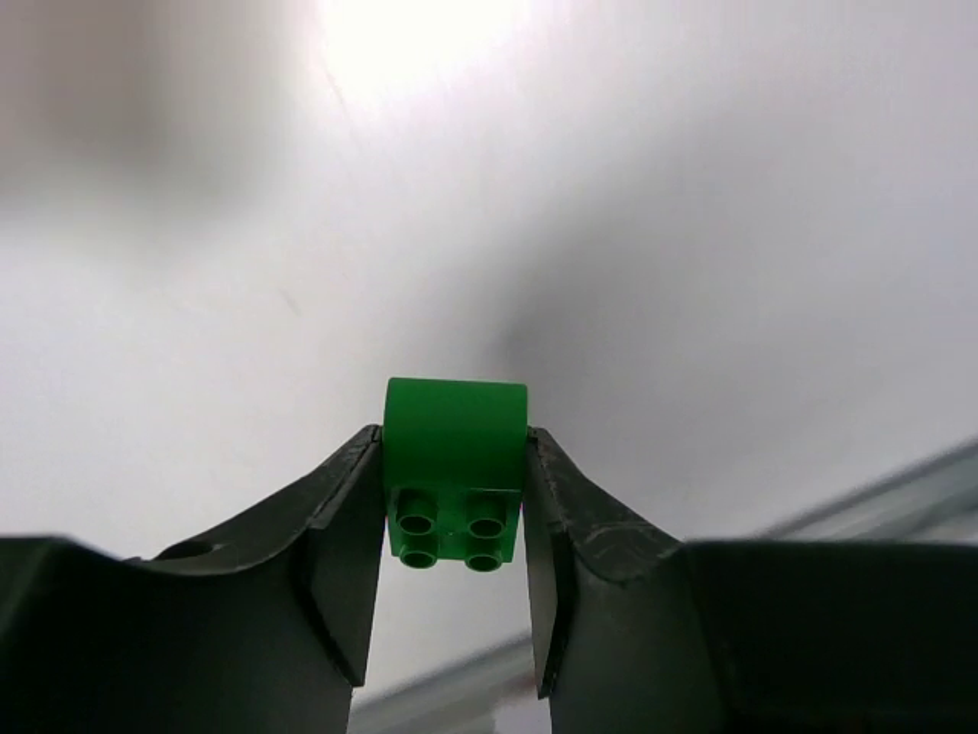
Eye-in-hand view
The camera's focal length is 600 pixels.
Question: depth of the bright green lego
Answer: 13.6 cm

